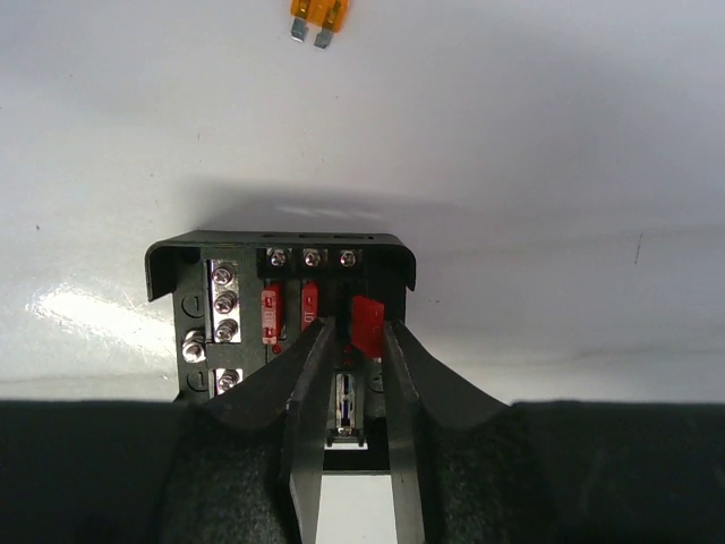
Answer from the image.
range to the tiny red fuse at column 368, row 312: 147 mm
